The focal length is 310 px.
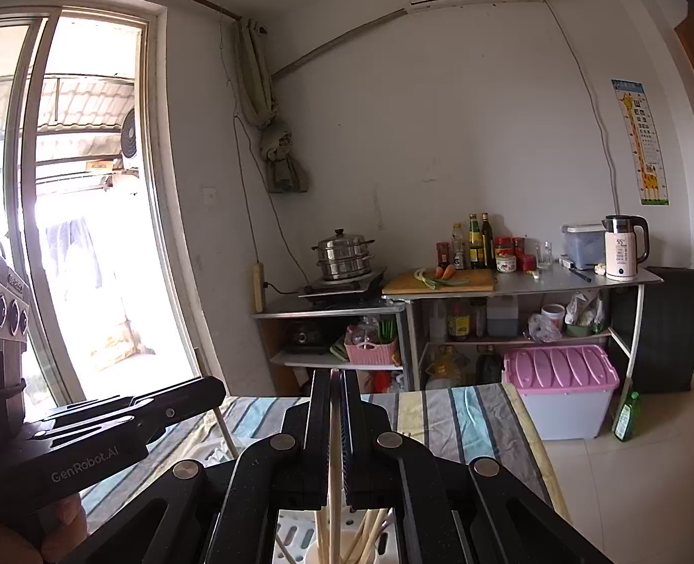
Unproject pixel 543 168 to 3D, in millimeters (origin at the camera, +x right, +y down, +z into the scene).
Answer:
(960, -567, 1222)

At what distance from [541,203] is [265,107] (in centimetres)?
147.6

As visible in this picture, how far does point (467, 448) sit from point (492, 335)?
1120mm

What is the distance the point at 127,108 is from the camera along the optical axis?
1969 millimetres

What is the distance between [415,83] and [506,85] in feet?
1.588

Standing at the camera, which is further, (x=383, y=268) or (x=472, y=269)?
(x=383, y=268)

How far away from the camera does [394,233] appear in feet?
5.249

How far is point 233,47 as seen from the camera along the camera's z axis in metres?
1.322

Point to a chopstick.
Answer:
(334, 518)

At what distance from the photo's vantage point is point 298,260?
1827 mm

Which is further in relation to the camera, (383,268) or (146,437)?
(383,268)

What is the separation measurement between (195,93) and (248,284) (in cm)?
98.0

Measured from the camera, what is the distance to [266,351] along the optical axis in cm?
151.4

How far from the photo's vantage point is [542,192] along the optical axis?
4.101 ft

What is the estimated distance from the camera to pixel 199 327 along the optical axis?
4.018ft

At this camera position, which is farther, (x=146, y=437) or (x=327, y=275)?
(x=327, y=275)

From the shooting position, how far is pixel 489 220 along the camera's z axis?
4.567ft

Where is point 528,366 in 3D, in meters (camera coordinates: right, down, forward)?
(0.810, 0.358, 1.168)
